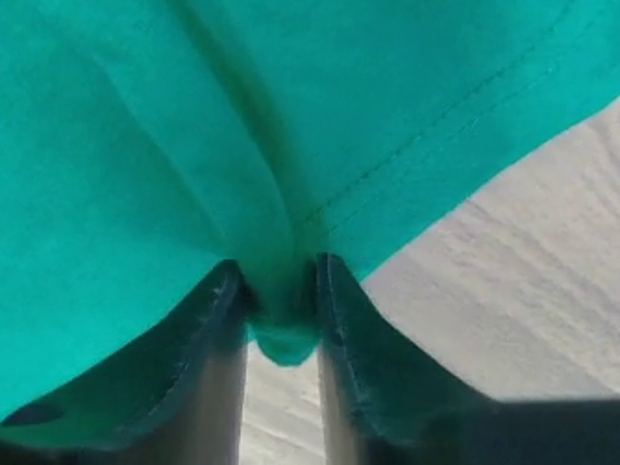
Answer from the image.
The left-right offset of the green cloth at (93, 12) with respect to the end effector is 30 mm to the left.
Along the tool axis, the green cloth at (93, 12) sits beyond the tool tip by 18 mm.
